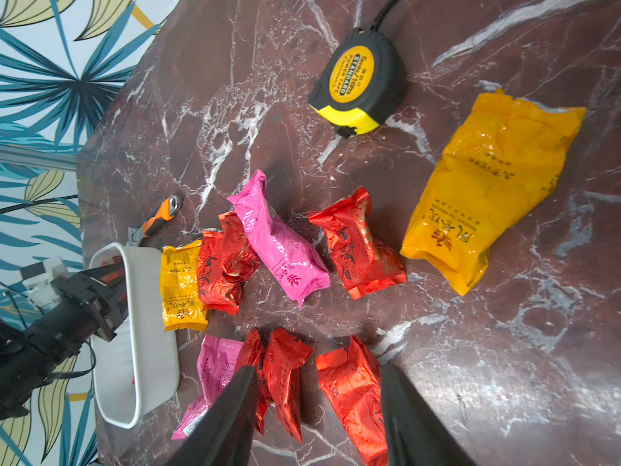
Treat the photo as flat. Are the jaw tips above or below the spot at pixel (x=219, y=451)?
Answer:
The jaw tips appear above the spot at pixel (x=219, y=451) in the photo.
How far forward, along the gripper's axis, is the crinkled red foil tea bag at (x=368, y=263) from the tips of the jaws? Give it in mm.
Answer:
About 105 mm along the axis.
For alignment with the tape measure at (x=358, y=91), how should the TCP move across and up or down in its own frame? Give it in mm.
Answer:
In the gripper's own frame, pointing the fingers straight at the tape measure at (x=358, y=91) calls for a shift of 30 mm to the right and 87 mm up.
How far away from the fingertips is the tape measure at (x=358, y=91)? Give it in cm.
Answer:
It's 19 cm.
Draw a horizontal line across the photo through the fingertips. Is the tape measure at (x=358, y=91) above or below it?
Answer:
The tape measure at (x=358, y=91) appears above the fingertips in the photo.
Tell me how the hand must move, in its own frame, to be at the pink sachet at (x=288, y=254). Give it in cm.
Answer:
In the end effector's own frame, reaching the pink sachet at (x=288, y=254) takes a move of 3 cm to the left, 4 cm down and 14 cm forward.
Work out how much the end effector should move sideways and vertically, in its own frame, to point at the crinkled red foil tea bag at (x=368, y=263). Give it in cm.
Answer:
You'd move 4 cm to the right and 2 cm down.
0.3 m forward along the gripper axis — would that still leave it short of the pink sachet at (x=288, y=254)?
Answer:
no
